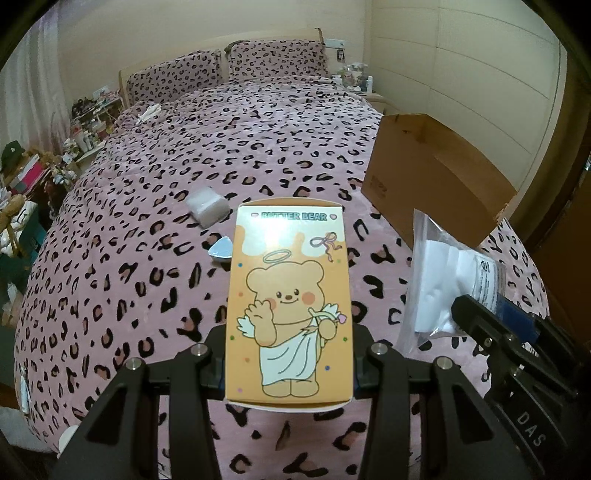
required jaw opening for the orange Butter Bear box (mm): 43
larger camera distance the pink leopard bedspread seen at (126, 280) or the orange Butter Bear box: pink leopard bedspread
